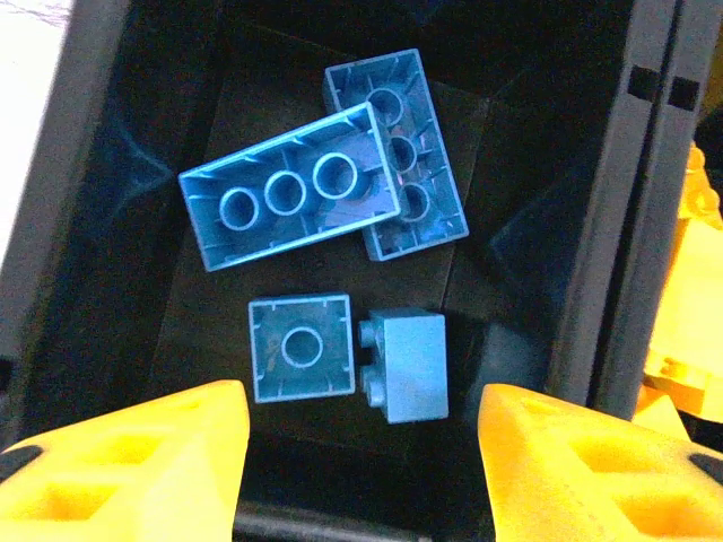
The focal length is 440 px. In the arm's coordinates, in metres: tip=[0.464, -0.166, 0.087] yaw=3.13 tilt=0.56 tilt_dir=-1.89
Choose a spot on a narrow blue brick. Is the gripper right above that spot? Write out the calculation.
Narrow blue brick: pixel (302, 355)
Where the gripper would land: (337, 363)
Gap right in the picture ≈ -0.011 m
Gap up in the picture ≈ 0.003 m
Picture right, in the arm's axes = (cos(yaw), sin(yaw)) = (cos(3.13), sin(3.13)) = (-1.000, 0.012)
Picture up, in the arm's axes = (-sin(yaw), cos(yaw)) = (-0.012, -1.000)
Move = gap right * picture right + gap up * picture up = -0.011 * (-1.000, 0.012) + 0.003 * (-0.012, -1.000) = (0.011, -0.003) m
Goal = tip + move = (0.464, -0.166) + (0.011, -0.003) = (0.475, -0.169) m
Distance to move = sqrt(0.011^2 + (-0.003)^2) = 0.011 m
Lined up (within 0.02 m)? 0.011 < 0.02, so yes
